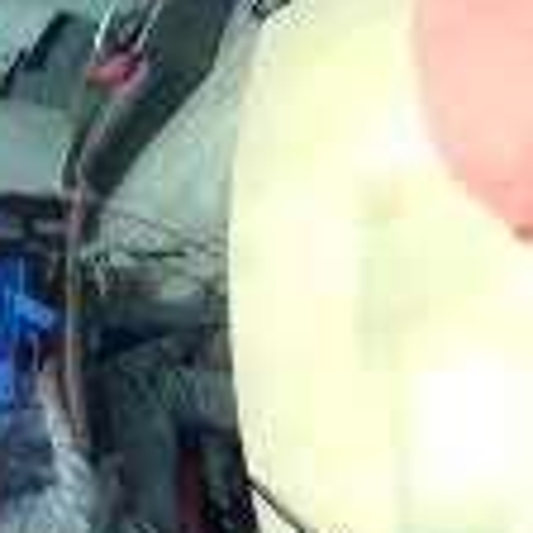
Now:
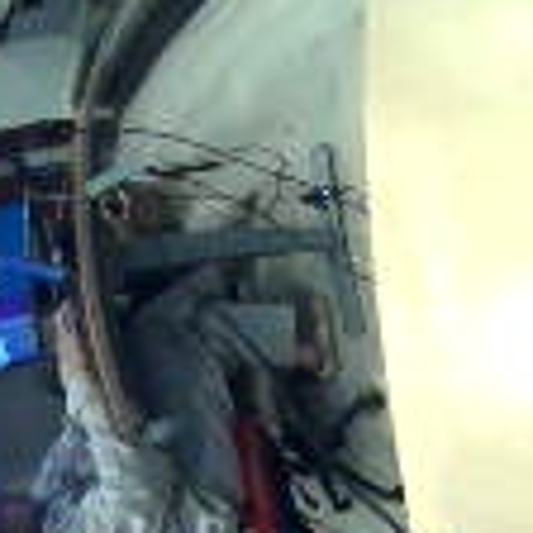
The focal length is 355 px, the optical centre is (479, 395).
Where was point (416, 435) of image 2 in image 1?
[246, 369]
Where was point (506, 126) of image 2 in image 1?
[282, 194]
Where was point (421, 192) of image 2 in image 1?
[251, 232]
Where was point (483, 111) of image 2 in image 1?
[275, 189]
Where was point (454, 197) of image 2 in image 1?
[263, 231]
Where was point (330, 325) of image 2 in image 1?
hidden
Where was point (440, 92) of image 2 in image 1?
[262, 184]
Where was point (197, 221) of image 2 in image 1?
[166, 296]
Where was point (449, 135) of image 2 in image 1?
[263, 203]
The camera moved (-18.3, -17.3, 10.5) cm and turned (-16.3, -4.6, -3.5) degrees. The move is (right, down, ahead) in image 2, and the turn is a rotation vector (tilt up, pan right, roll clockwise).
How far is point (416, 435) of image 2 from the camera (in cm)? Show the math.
Match in image 1: (246, 369)
Lens distortion: too large to triangulate
Depth by eye ≈ 24.4 cm
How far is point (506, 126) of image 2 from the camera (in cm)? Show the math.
Match in image 1: (282, 194)
Lens distortion: too large to triangulate
Depth by eye ≈ 15.1 cm
